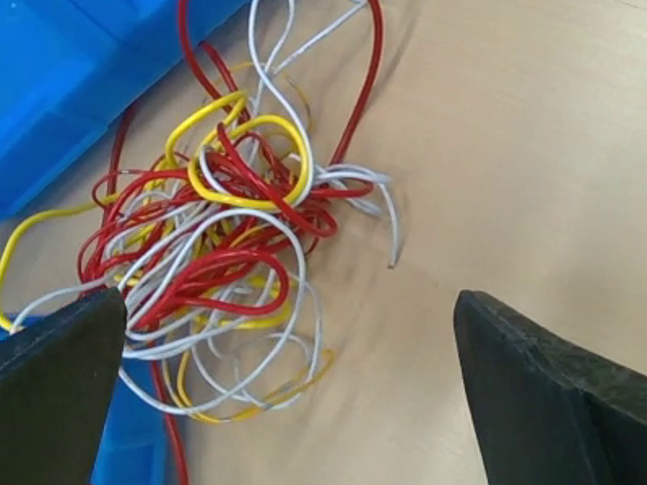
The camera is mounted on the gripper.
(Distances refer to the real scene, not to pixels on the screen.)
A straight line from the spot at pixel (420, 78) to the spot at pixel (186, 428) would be 17.2 cm long.
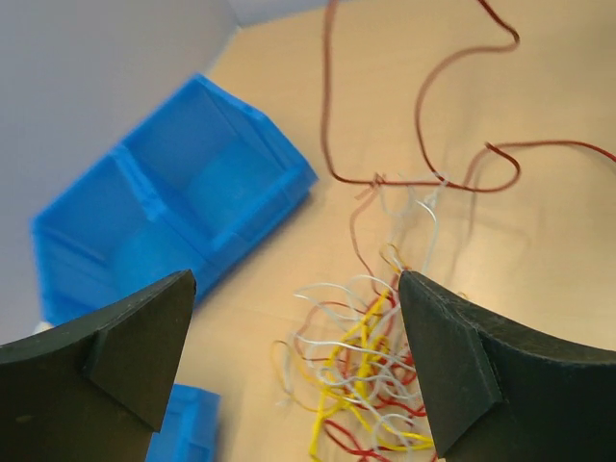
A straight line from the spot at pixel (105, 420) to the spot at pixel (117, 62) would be 68.4 cm long.
